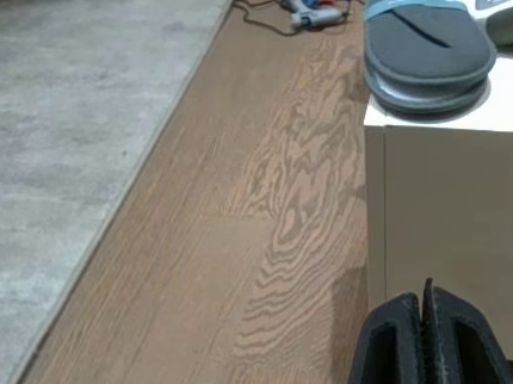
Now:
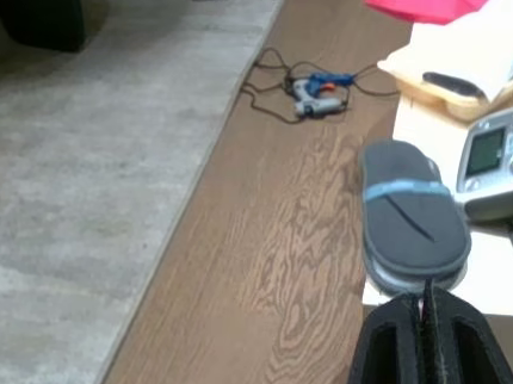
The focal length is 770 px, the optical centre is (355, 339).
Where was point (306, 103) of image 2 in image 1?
[302, 14]
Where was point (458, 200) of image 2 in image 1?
[478, 17]
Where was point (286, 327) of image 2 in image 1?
[280, 231]
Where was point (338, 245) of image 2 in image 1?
[338, 150]
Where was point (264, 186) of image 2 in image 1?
[256, 95]
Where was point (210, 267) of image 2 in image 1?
[196, 174]
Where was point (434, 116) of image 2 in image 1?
out of view
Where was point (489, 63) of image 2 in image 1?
out of view
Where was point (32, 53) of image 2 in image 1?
out of view
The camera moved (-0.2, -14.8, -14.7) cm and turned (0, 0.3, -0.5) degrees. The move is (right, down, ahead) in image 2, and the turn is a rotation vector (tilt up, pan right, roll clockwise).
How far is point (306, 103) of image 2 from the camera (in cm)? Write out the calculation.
Same point in image 1: (302, 14)
Lens distortion: small
Corrected for the turn = (302, 14) rotated by (0, -0.3, 0.5) degrees = (301, 13)
Shift in y = 13 - 103 = -90 px
Pixels from centre = 13 - 339 = -326 px
Depth = (focal length * move down - pixels from centre * move ahead) / shift = (770 * (-14.8) - (-326) * (-14.7)) / (-90) = (-11396 - 4792.2) / (-90) = -16188.2 / (-90) = 179.9 cm
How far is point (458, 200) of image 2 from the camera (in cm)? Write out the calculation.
Same point in image 1: (478, 17)
Lens distortion: small
Corrected for the turn = (478, 17) rotated by (0, -0.3, 0.5) degrees = (477, 18)
Shift in y = 18 - 200 = -182 px
Pixels from centre = 18 - 339 = -321 px
Depth = (focal length * move down - pixels from centre * move ahead) / shift = (770 * (-14.8) - (-321) * (-14.7)) / (-182) = (-11396 - 4718.7) / (-182) = -16114.7 / (-182) = 88.5 cm
